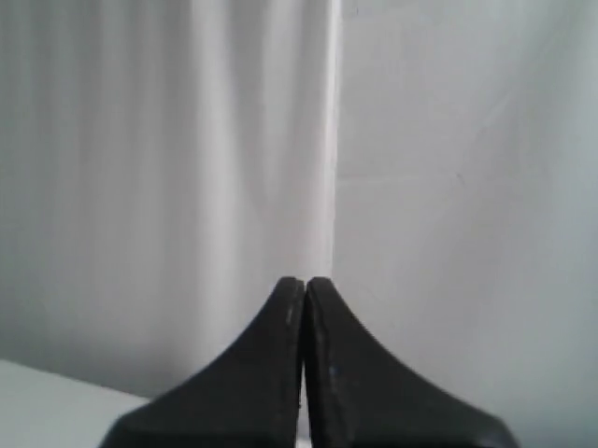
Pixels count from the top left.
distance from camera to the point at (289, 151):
30.2 in
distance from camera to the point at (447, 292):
28.7 in
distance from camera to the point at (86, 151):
34.8 in
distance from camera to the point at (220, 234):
32.2 in
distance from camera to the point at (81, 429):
30.2 in
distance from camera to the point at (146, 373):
35.7 in
